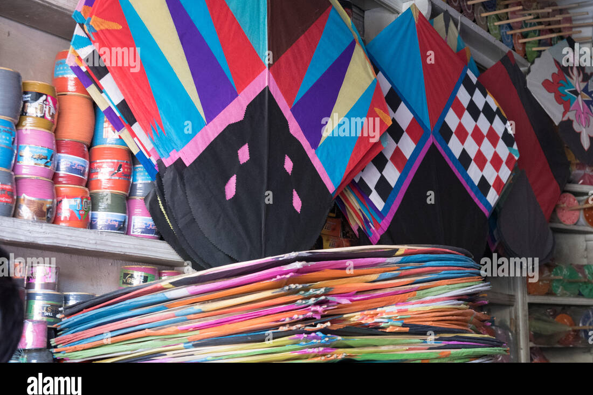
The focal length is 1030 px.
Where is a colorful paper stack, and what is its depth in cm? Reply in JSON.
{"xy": [294, 312], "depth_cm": 111.0}
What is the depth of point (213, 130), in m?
1.420
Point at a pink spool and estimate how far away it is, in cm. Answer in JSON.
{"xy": [35, 153], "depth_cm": 133.1}
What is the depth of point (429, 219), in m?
1.849
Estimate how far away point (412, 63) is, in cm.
194.7
